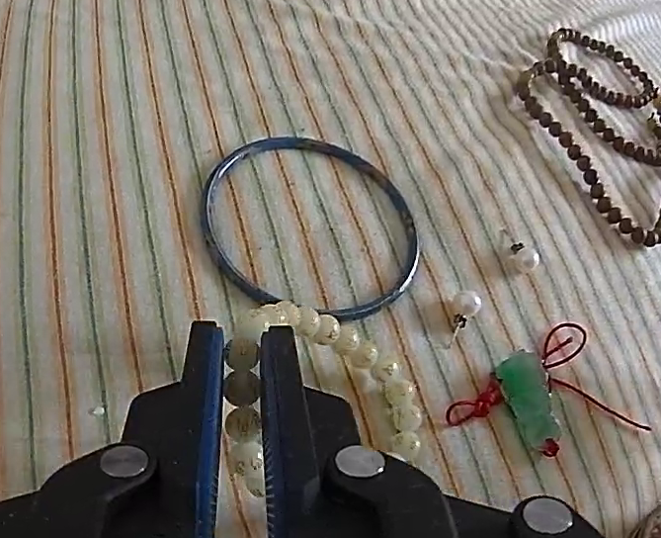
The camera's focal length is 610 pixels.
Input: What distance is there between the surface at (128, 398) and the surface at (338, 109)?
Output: 13.3 centimeters
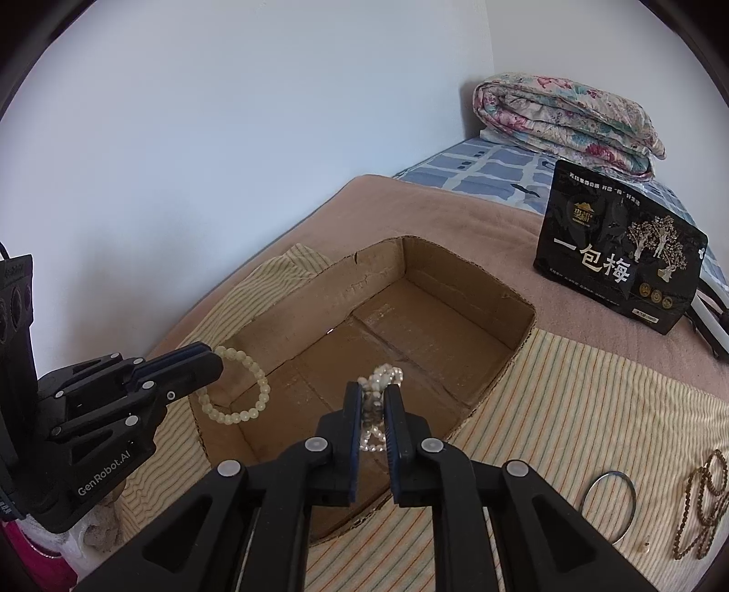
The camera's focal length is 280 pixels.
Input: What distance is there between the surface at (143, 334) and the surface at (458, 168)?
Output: 78.2 centimeters
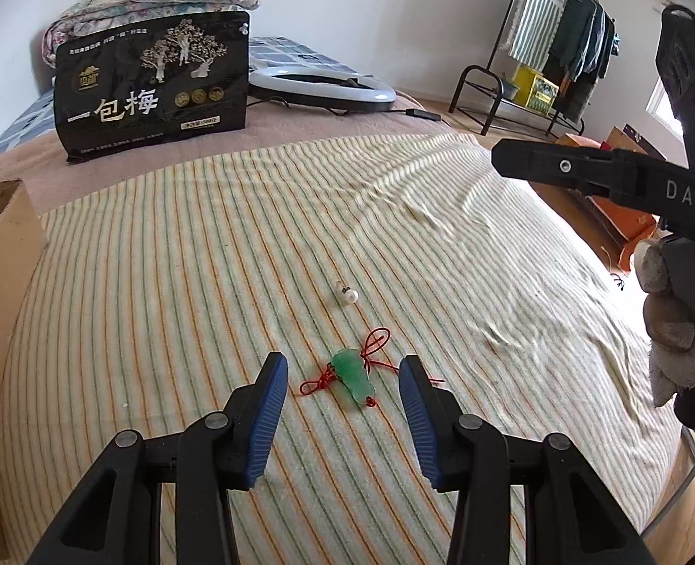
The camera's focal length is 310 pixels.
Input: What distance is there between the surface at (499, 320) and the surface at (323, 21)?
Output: 169.4 centimeters
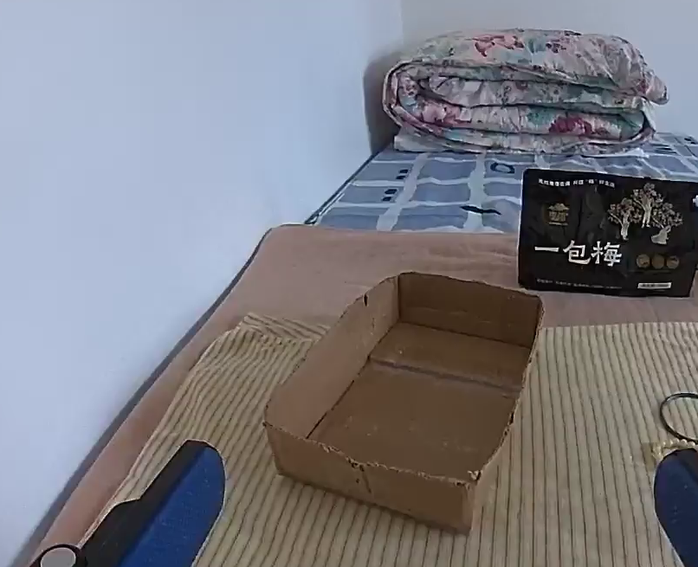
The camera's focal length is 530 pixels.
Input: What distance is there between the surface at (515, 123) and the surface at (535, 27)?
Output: 55.8 centimeters
